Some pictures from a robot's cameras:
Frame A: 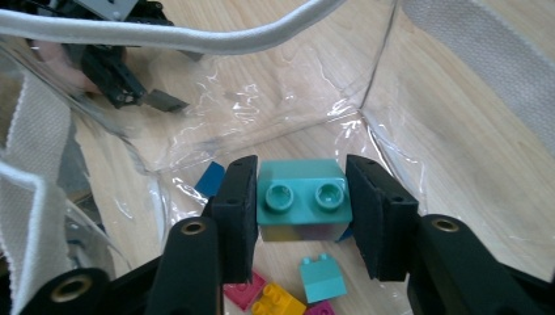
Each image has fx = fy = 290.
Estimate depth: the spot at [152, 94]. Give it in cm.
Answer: 29.1 cm
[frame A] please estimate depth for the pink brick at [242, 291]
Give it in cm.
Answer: 24.5 cm
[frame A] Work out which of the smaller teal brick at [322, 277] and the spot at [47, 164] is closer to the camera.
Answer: the spot at [47, 164]
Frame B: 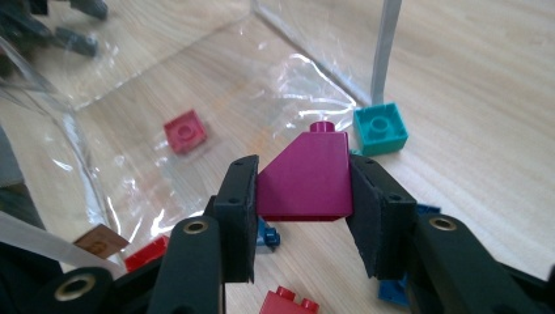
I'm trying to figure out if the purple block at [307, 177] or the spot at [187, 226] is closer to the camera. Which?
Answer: the spot at [187, 226]
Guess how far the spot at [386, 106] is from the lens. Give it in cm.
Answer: 21.6 cm
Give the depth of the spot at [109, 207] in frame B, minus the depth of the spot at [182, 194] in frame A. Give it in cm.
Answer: -5.1 cm
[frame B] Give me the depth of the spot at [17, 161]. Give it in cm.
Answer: 28.5 cm
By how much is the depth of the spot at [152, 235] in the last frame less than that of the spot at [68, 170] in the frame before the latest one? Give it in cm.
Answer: 8.8 cm
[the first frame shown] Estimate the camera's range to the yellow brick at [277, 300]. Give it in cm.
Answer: 22.2 cm
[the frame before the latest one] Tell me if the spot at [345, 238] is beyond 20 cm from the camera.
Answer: yes
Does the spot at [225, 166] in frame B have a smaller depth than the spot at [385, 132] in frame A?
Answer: yes
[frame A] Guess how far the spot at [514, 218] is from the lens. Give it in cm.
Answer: 26.4 cm
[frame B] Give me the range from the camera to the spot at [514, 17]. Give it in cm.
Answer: 26.3 cm
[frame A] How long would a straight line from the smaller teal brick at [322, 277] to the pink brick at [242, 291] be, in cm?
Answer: 7.1 cm
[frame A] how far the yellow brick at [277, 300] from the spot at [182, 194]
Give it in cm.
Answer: 14.1 cm
